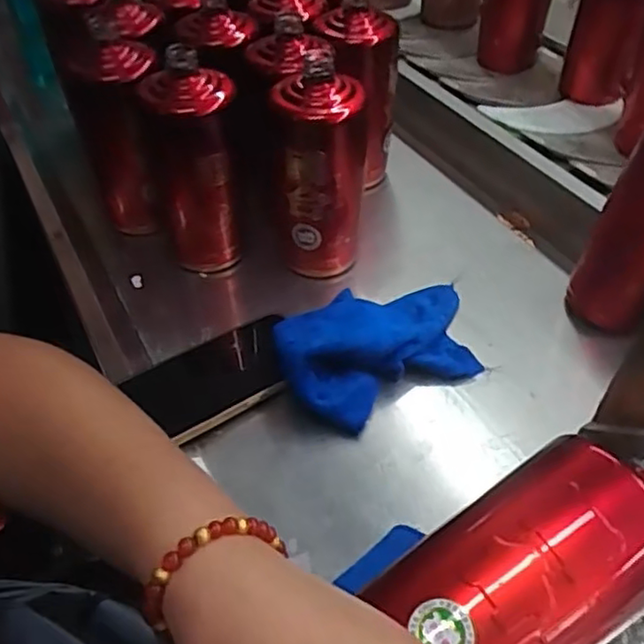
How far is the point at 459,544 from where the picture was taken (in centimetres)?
30.8

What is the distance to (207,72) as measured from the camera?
52.2cm

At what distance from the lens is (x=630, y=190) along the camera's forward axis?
523mm

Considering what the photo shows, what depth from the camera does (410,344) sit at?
20.31 inches

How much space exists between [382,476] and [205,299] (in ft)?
0.78

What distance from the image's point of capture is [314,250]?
593mm

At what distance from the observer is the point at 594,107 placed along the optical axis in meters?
0.73

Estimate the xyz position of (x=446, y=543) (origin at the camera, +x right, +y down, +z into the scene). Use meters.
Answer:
(0.060, 0.107, 0.314)

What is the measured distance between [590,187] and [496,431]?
1.013 feet

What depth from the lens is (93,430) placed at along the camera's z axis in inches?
10.97

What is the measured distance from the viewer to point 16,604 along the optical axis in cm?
41.4

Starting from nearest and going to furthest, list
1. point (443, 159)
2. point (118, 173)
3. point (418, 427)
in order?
1. point (418, 427)
2. point (118, 173)
3. point (443, 159)

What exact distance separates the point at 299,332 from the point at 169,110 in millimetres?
202

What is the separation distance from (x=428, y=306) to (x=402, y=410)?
0.12 meters

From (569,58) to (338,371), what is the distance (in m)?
0.51

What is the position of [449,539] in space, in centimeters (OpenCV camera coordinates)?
(6.2, 10.5, 31.5)

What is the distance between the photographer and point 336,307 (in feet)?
1.73

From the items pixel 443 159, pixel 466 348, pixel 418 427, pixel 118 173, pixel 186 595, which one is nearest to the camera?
pixel 186 595

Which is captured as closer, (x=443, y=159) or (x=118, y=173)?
(x=118, y=173)

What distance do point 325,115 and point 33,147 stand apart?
423 mm

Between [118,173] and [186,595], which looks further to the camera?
[118,173]

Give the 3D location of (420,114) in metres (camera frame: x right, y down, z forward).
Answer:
(0.120, -0.253, 0.791)

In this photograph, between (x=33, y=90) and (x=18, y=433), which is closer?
(x=18, y=433)
